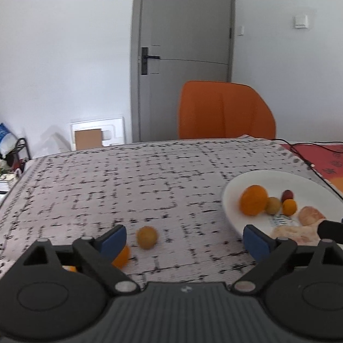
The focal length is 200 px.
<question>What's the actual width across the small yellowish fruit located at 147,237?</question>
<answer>2.6 centimeters</answer>
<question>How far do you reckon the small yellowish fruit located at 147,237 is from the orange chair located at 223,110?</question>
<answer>73.6 centimeters</answer>
